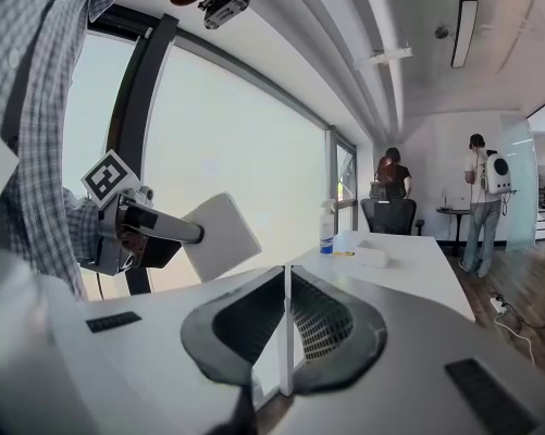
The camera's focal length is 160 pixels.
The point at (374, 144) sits 224.5 centimeters from the camera.
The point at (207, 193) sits 79.0 centimeters from the camera.
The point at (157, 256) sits 24.1 centimeters from the camera.
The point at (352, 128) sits 157.2 centimeters from the camera.
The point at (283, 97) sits 101.1 centimeters from the camera.
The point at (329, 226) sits 67.0 centimeters from the camera.
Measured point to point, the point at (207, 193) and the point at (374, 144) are 271.1 centimeters apart.
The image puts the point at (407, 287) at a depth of 38.8 centimeters.
